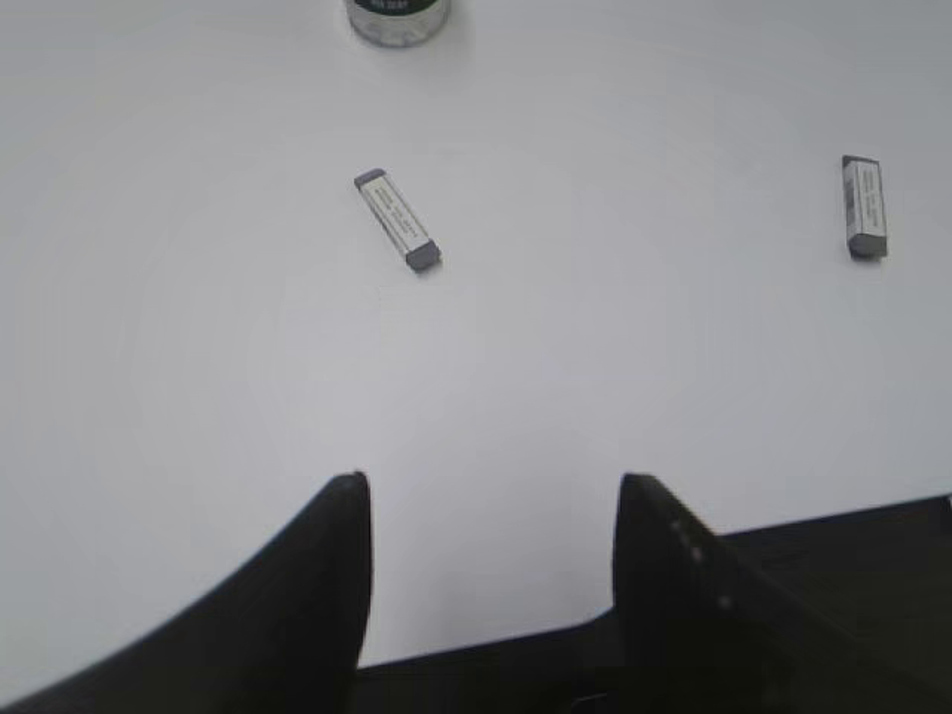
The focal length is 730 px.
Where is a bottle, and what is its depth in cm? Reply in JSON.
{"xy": [391, 23], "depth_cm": 39.7}
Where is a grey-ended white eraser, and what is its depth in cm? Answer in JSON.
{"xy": [394, 214], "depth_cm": 36.4}
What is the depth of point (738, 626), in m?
0.076
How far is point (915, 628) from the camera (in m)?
0.306
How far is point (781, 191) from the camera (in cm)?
38.9
